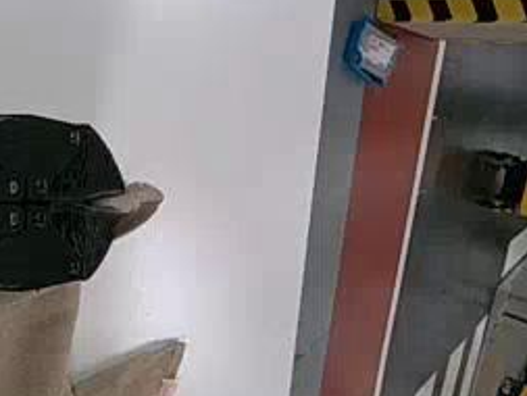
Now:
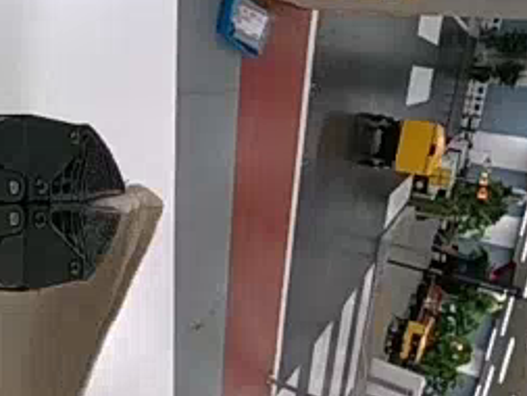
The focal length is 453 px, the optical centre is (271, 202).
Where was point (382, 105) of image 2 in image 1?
[507, 142]
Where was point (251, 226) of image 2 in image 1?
[359, 259]
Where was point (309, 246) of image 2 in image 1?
[418, 288]
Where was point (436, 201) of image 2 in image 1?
out of view
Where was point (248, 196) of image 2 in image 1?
[360, 229]
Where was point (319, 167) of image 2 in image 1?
[435, 205]
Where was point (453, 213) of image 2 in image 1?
out of view
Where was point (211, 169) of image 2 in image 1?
[325, 198]
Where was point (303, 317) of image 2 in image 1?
[405, 363]
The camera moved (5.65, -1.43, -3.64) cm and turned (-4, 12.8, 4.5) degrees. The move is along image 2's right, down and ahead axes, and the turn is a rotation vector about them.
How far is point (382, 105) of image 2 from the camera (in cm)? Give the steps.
Match in image 1: (507, 142)
Lens distortion: small
Without the rotation = (507, 142) rotated by (4, -12.8, -4.5) degrees = (386, 102)
Shift in x = 386 - 382 = 4 px, too small to triangulate
Depth by eye ≈ 515.6 cm
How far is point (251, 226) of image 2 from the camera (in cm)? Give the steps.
Match in image 1: (359, 259)
Lens distortion: small
Without the rotation = (359, 259) rotated by (4, -12.8, -4.5) degrees = (259, 223)
Shift in x = 259 - 251 = 8 px, too small to triangulate
Depth by eye ≈ 278.4 cm
